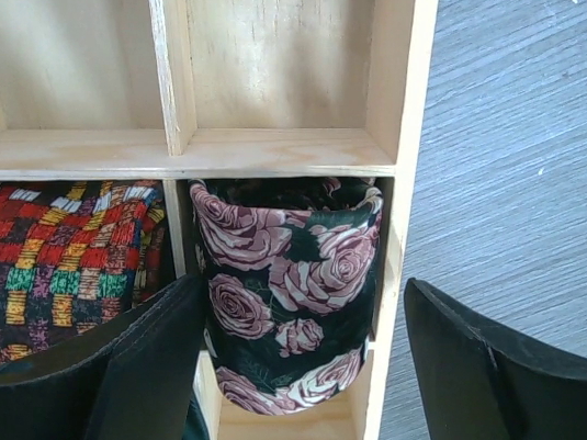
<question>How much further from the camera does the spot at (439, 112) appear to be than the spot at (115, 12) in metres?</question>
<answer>Around 0.025 m deeper.</answer>
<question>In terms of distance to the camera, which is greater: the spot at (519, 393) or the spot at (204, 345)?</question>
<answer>My answer is the spot at (204, 345).</answer>
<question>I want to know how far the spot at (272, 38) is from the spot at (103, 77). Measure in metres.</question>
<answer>Close to 0.068 m.</answer>
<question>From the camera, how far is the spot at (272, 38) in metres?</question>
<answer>Somewhere near 0.170 m.</answer>
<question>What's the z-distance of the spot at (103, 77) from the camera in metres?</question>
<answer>Estimated at 0.173 m.</answer>
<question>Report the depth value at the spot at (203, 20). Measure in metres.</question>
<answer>Estimated at 0.166 m.</answer>
